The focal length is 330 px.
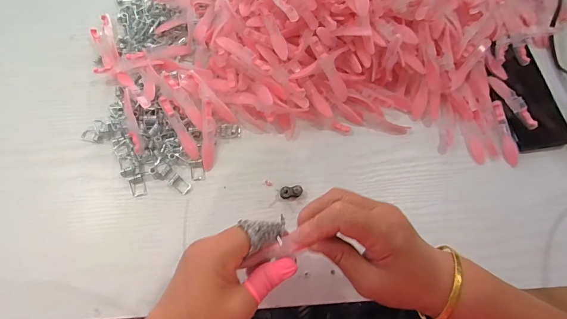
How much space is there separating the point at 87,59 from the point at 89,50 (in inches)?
0.52

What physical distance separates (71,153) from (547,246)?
1.761 ft

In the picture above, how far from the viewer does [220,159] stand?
1.244ft

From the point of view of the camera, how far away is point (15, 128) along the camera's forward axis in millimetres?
390

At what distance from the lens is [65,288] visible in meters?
0.324

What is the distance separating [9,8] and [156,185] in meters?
0.362

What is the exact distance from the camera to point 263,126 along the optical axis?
1.286ft

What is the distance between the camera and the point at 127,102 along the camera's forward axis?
14.58 inches

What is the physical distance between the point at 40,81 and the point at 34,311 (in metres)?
0.270

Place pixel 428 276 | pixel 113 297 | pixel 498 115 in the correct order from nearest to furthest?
pixel 428 276 < pixel 113 297 < pixel 498 115

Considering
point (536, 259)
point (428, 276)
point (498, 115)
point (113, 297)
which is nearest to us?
point (428, 276)

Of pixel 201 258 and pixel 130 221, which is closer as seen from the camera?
pixel 201 258

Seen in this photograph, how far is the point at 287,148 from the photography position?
1.258 feet

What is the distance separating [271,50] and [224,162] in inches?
5.44

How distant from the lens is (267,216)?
35.4cm

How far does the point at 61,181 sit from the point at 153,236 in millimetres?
126

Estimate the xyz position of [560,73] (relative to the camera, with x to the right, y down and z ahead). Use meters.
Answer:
(0.368, -0.114, 0.442)

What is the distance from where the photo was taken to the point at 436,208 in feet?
1.203

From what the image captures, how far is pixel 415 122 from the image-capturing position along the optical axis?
0.402 m

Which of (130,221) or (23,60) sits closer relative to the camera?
(130,221)

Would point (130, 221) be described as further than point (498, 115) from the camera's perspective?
No

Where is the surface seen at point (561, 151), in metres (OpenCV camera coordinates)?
(0.332, -0.010, 0.397)

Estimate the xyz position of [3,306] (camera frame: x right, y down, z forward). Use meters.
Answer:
(-0.265, 0.139, 0.314)
